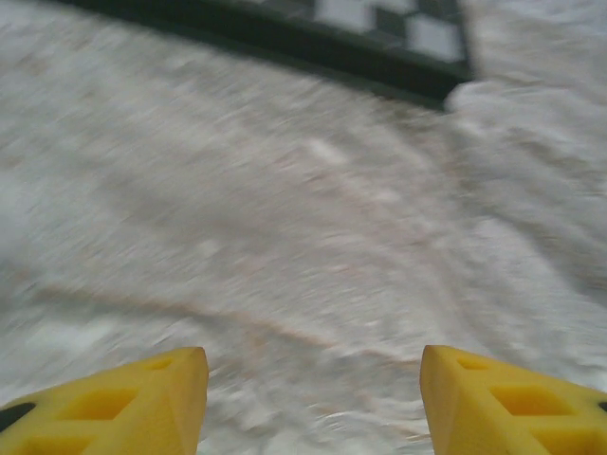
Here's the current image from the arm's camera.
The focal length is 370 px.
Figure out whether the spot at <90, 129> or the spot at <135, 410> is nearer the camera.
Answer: the spot at <135, 410>
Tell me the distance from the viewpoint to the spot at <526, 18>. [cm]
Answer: around 45.3 centimeters
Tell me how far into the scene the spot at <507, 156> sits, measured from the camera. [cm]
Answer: around 34.0 centimeters
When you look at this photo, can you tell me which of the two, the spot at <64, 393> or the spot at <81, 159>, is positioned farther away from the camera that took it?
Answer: the spot at <81, 159>
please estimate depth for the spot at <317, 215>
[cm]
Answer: around 25.6 centimeters
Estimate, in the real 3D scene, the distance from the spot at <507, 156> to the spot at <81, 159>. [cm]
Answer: around 34.2 centimeters
